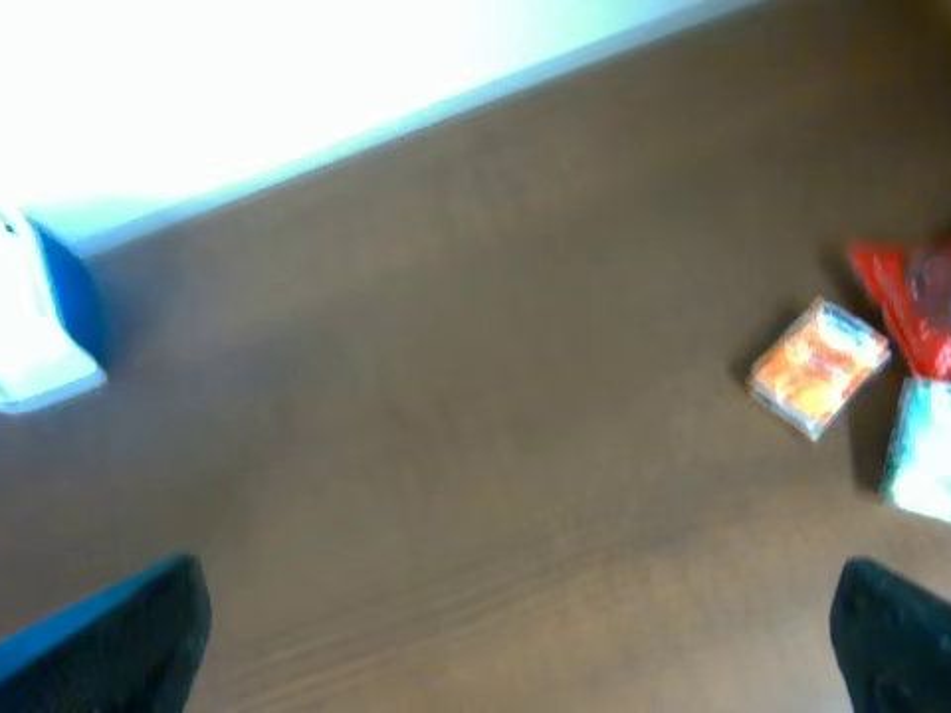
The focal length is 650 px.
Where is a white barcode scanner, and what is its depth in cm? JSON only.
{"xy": [4, 290], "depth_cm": 46.5}
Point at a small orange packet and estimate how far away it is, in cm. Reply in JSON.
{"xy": [829, 353], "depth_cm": 41.6}
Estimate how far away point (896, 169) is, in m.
0.505
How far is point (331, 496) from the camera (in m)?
0.448
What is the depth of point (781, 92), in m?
0.551
